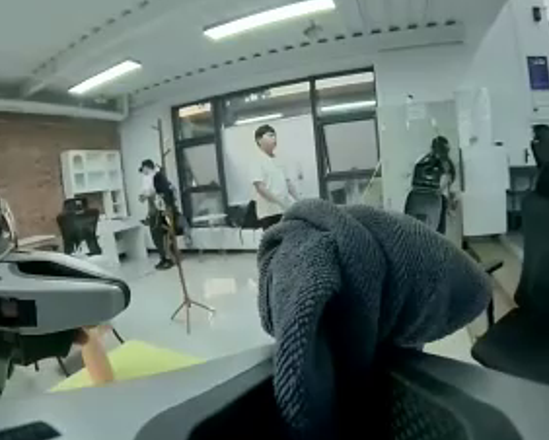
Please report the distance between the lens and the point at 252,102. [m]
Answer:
approx. 4.33 m
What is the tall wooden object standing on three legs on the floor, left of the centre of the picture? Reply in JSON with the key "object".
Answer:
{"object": "coat rack"}
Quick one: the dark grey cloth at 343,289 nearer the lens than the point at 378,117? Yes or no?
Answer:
yes
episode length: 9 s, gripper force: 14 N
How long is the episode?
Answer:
The episode is 9 seconds long.
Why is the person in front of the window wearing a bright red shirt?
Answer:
The shirt is white, not red.
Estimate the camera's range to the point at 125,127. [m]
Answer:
approx. 5.10 m
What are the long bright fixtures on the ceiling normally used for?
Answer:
They are used to light up the room.
